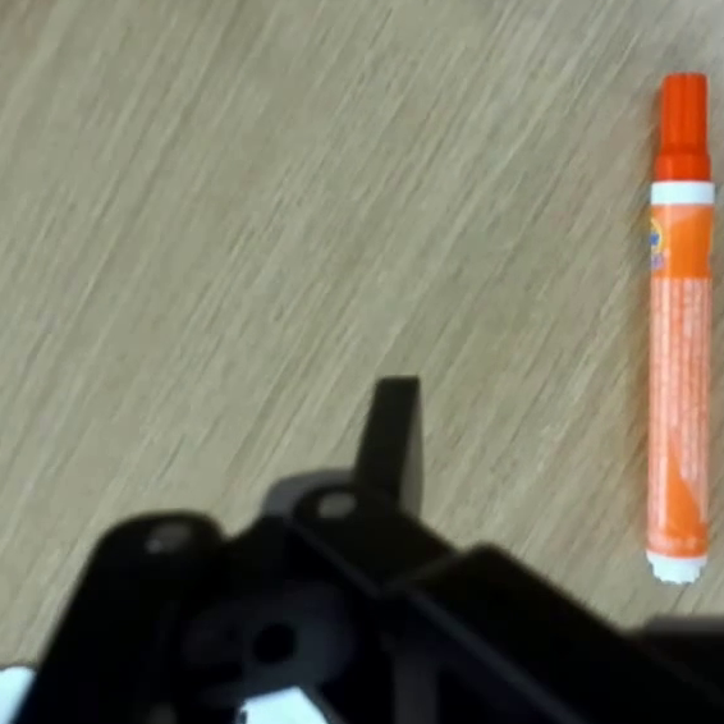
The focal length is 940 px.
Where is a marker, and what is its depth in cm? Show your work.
Location: (678, 353)
Edges: (677, 583), (683, 73)
Span in the image = sqrt((683 - 677)^2 + (583 - 73)^2) = 510 px
Physical span: about 13.1 cm
Distance = focal length * physical span / span in the image = 940 * 13.1 / 510 = 24.1 cm
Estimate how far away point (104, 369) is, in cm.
26.7
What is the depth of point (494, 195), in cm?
25.5
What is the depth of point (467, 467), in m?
0.259
